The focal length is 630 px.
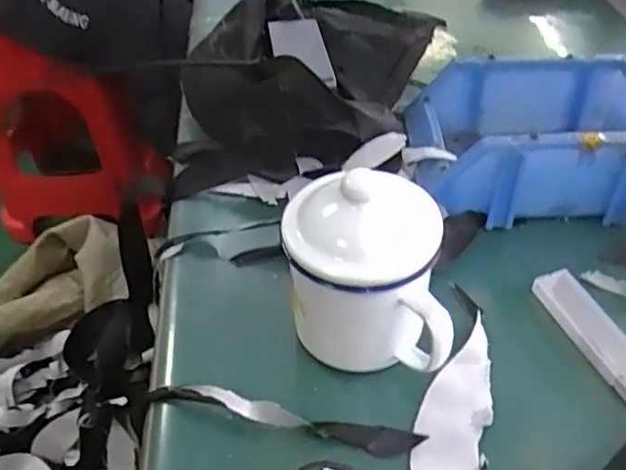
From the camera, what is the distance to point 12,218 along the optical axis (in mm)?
1738

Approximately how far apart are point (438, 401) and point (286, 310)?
12.9 centimetres

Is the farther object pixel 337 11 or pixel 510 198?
pixel 337 11

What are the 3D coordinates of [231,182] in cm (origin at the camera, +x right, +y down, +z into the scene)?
(-6.2, -4.0, 48.4)

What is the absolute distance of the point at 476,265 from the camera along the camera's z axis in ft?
1.404

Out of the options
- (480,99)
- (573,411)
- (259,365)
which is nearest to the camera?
(573,411)

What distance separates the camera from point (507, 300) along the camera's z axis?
1.341 ft

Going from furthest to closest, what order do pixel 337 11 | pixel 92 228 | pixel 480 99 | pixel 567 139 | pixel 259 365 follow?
pixel 92 228 → pixel 337 11 → pixel 480 99 → pixel 259 365 → pixel 567 139

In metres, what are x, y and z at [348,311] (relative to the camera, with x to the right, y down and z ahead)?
(0.020, 0.042, 0.350)

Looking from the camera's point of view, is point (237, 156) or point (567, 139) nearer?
point (567, 139)

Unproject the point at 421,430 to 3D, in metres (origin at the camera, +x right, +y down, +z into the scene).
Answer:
(0.058, 0.104, 0.333)

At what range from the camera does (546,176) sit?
0.423m

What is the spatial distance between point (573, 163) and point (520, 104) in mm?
113

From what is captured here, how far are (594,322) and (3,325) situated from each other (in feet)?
2.474

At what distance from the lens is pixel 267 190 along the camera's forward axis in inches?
19.22

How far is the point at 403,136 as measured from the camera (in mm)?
462

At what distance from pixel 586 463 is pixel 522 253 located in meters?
0.160

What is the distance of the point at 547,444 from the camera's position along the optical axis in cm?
32.7

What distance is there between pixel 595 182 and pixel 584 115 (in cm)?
11.0

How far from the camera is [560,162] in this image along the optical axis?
416 millimetres

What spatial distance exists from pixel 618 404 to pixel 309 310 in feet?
0.602

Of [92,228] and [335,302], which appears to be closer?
[335,302]

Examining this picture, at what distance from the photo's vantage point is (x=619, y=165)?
0.415 meters
